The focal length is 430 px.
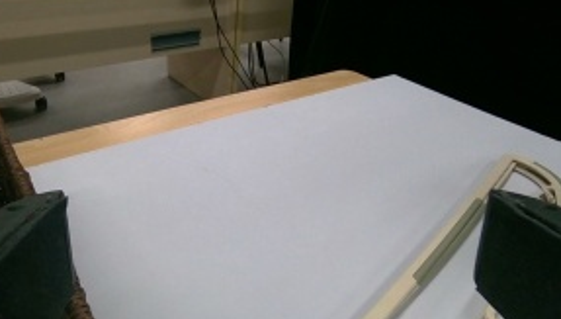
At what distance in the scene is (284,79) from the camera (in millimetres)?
2115

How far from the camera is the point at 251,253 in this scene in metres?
0.349

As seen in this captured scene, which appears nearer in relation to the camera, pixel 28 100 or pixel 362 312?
pixel 362 312

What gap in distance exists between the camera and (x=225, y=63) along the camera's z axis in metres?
1.830

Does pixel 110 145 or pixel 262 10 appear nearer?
pixel 110 145

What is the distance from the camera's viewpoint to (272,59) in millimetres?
2263

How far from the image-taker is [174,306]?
29.2 cm

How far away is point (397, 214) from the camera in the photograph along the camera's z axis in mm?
423

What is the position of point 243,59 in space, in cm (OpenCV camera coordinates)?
(-17.1, -44.4, 191.2)

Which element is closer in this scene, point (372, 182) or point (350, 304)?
point (350, 304)

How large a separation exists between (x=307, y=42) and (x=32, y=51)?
3.115 feet

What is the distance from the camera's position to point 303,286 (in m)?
0.326

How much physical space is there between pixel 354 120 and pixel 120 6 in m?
1.141

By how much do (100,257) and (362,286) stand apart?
8.20 inches

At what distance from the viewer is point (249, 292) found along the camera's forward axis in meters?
0.313

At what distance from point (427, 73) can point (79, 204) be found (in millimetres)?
1078

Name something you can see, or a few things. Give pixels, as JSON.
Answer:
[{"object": "hanger", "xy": [401, 288]}]

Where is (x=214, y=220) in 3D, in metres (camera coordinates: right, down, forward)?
(-0.061, 0.055, 0.380)
